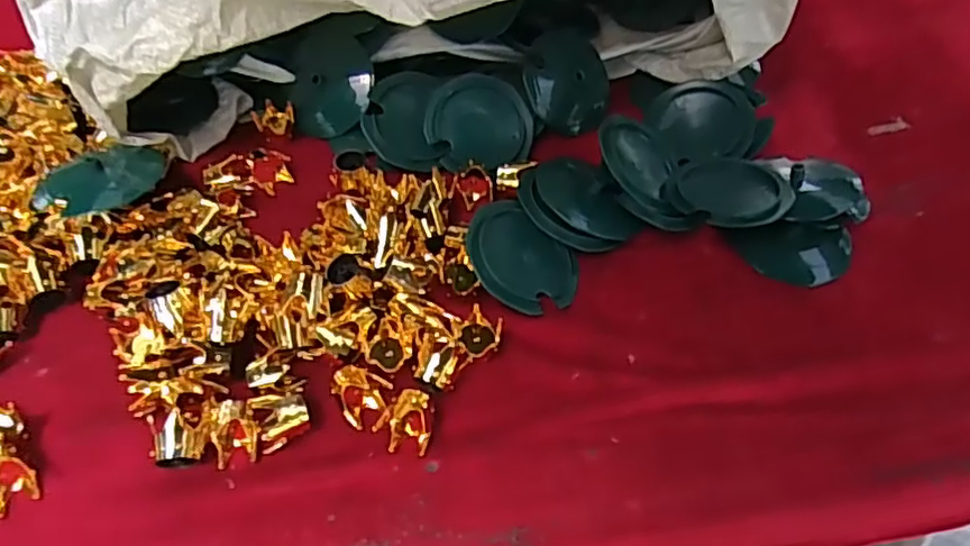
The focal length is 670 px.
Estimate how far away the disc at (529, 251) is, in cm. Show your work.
Endpoints: (473, 216), (570, 304)
Real size ≈ 7.8 cm
Size in the image = √((570 - 473)² + (304 - 216)²) = 131 px
Depth = focal length · real size / size in the image = 670 · 7.8 / 131 = 39.9 cm
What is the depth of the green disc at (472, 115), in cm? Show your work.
Endpoints: (424, 122), (534, 123)
Real size ≈ 7.8 cm
Size in the image = √((534 - 424)² + (123 - 122)²) = 110 px
Depth = focal length · real size / size in the image = 670 · 7.8 / 110 = 47.5 cm
